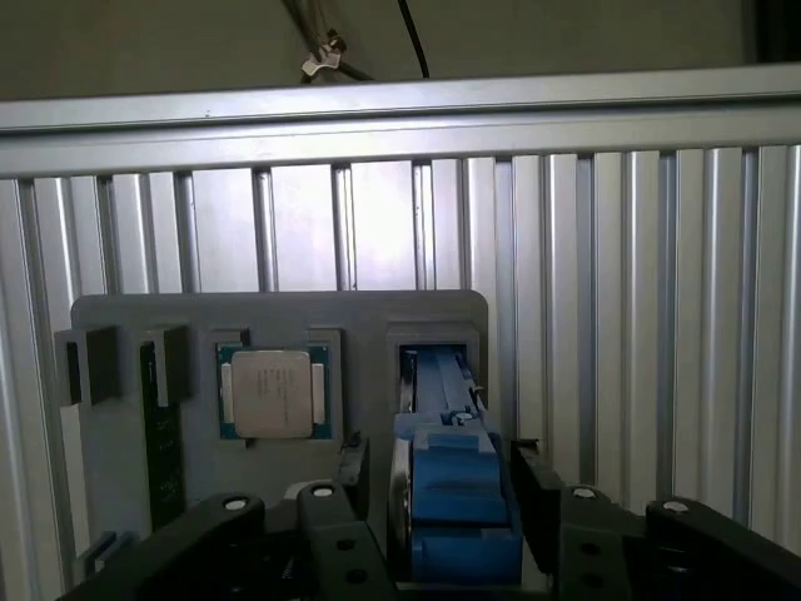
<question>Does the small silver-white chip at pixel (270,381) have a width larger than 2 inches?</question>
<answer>Nope.</answer>
